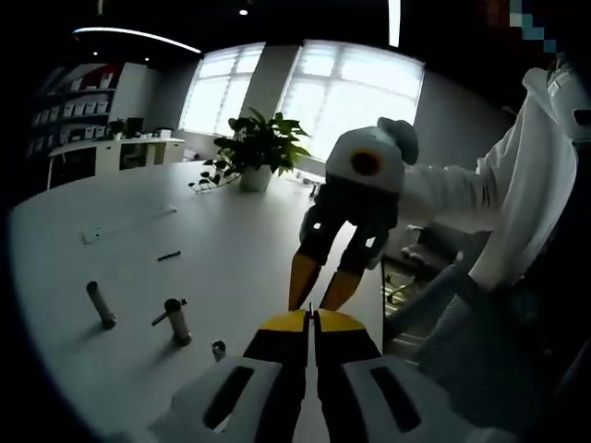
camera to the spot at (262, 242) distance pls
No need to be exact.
0.5 meters
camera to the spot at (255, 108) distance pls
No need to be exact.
2.5 meters
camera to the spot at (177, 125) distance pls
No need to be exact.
3.2 meters
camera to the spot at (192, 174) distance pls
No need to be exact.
0.8 meters
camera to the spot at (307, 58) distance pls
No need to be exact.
2.1 meters
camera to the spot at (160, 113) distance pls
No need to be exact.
3.3 meters
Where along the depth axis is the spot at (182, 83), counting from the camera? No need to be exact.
2.9 meters
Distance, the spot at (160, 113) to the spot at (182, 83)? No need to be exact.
1.0 meters
